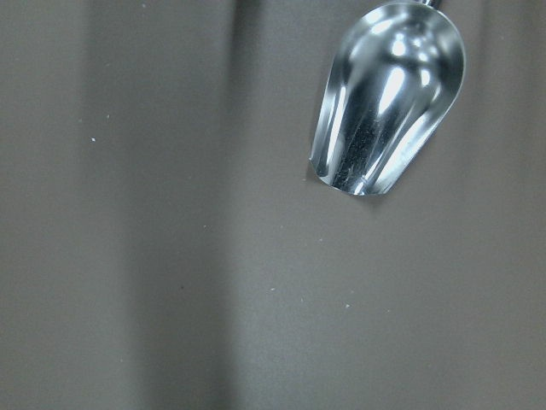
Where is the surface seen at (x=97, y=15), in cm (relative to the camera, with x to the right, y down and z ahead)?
(-14.7, -15.7, 32.8)

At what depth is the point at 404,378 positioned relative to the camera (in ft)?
1.164

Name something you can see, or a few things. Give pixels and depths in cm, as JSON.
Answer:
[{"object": "metal scoop", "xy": [387, 94], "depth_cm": 30.5}]

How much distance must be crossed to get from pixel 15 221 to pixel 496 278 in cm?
42.4

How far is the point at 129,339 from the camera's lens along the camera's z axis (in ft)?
1.153

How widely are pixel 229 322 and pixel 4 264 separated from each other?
0.668ft

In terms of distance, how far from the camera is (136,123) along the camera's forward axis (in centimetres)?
33.6

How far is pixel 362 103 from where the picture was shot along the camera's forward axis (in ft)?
1.020

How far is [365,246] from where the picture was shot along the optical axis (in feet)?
1.131

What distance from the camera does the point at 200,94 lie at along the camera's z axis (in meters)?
0.334

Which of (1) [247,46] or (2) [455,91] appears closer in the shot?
(2) [455,91]

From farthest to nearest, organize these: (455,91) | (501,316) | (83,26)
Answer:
(501,316)
(83,26)
(455,91)

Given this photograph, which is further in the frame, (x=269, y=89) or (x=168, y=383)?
(x=168, y=383)

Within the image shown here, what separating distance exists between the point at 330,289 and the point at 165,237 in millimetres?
152

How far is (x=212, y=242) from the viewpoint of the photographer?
0.344 metres

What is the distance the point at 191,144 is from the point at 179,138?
0.44 inches

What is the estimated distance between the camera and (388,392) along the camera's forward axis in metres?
0.356

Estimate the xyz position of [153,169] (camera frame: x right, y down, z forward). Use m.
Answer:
(-0.103, -0.029, 0.339)
